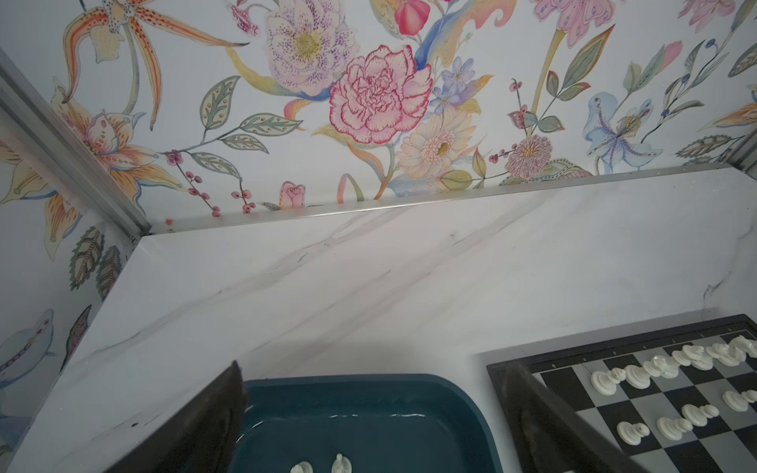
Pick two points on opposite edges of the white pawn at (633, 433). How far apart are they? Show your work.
True size ≈ 2.7 cm
Opposite edges: (618, 432), (648, 435)
Apparent size = √((648 − 618)² + (435 − 432)²) = 30 px
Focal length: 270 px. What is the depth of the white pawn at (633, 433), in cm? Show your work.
Distance = focal length × true size ÷ apparent size = 270 × 2.7 ÷ 30 = 24.3 cm
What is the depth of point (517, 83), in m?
0.418
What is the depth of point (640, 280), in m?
0.364
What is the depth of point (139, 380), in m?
0.298
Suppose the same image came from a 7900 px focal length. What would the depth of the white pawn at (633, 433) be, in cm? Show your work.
Distance = focal length × true size ÷ apparent size = 7900 × 2.7 ÷ 30 = 711.0 cm
